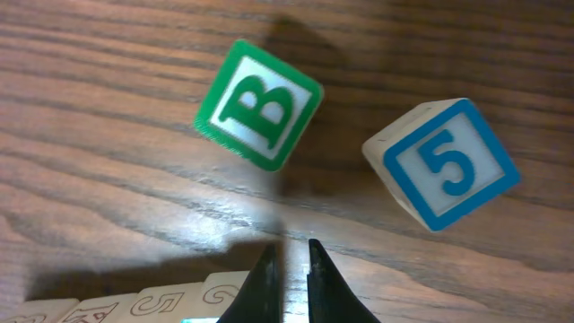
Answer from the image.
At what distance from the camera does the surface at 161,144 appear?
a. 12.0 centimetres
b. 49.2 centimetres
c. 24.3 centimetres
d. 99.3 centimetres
a.
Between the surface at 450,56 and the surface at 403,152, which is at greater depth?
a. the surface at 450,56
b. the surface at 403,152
a.
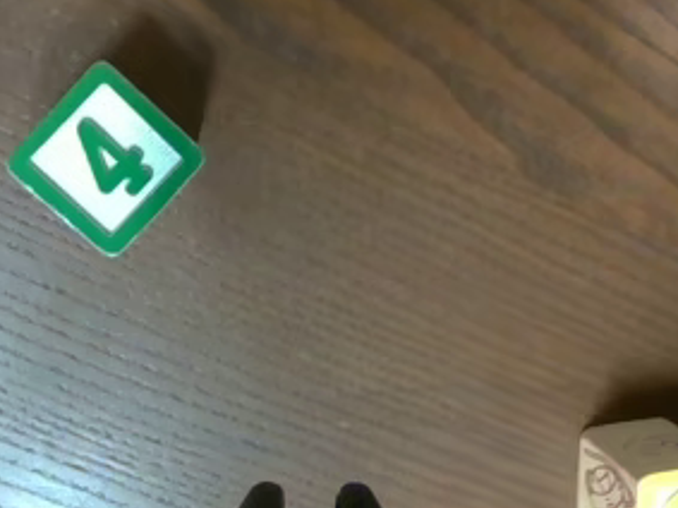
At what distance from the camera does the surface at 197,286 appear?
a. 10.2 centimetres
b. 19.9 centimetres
b.
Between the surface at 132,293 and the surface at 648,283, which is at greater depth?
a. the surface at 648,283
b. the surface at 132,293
a.
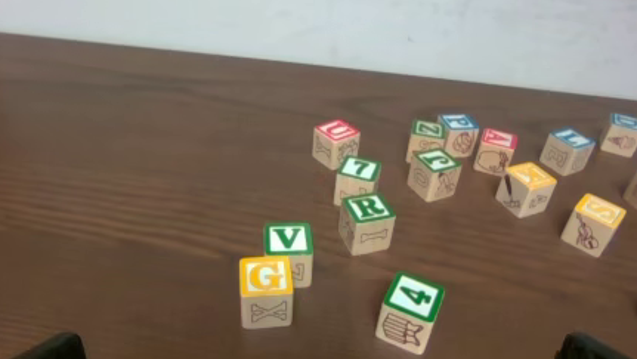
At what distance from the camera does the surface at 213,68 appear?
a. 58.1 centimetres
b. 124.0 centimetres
a.
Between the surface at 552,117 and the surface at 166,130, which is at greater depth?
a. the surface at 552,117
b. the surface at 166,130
a.
